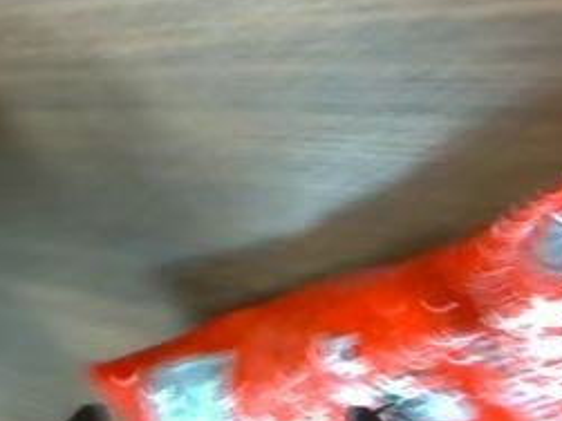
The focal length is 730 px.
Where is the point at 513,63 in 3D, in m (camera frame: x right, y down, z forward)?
(0.039, -0.025, 0.124)

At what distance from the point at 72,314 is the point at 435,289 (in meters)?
0.14

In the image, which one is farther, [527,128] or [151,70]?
[151,70]

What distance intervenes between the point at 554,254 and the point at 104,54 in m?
0.11

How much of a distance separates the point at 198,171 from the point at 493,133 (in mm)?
71

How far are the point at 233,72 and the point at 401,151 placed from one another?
39 millimetres

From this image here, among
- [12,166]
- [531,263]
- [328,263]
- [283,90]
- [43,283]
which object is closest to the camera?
[531,263]

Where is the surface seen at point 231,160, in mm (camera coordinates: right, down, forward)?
(-12, -12, 166)

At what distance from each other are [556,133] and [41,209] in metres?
0.15

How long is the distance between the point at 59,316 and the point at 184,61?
4.85 inches

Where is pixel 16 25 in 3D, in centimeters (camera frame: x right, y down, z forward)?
(-6.6, -4.6, 17.5)

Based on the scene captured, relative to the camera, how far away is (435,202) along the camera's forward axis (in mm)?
146

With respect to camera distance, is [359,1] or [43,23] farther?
[43,23]

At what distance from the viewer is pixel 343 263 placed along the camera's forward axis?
0.17 metres

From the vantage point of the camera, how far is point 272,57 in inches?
5.71

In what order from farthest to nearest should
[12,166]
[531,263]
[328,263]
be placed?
[12,166], [328,263], [531,263]

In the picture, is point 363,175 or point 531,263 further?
point 363,175

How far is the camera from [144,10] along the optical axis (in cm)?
15.4

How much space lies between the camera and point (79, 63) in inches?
6.78

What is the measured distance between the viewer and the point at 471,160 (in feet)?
0.45

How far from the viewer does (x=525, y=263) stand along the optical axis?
0.12 meters

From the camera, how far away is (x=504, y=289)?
4.85 inches

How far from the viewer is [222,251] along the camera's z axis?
185 millimetres
